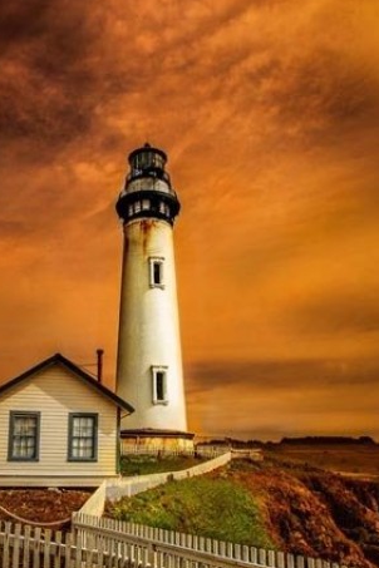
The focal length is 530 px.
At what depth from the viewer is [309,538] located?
1017 inches

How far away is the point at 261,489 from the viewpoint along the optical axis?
27253 mm

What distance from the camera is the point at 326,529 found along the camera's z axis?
89.4 feet

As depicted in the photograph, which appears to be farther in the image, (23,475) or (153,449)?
(153,449)

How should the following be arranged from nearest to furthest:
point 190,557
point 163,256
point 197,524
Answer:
1. point 190,557
2. point 197,524
3. point 163,256

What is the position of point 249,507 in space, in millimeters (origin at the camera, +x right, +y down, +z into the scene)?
(2709, 10333, 23373)

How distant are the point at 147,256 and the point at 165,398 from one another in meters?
9.84

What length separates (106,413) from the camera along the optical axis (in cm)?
2205

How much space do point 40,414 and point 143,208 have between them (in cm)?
2019

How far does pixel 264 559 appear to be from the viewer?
669 cm

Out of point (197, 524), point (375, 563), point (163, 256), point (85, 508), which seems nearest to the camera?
point (85, 508)

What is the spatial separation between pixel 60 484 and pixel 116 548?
530 inches

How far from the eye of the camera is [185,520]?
752 inches

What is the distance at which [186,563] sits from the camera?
6.66 m

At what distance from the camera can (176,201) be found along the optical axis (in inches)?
1566

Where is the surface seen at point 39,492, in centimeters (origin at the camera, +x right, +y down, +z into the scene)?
(-598, 830, 1952)

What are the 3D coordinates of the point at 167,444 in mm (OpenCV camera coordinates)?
(-1425, 10101, 31764)

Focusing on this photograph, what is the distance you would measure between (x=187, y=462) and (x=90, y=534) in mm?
23025

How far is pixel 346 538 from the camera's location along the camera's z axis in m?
28.8

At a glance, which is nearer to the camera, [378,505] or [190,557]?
[190,557]

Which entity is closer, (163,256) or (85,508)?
(85,508)

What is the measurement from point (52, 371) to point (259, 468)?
18.5 metres

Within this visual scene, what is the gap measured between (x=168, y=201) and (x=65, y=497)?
24.9 meters
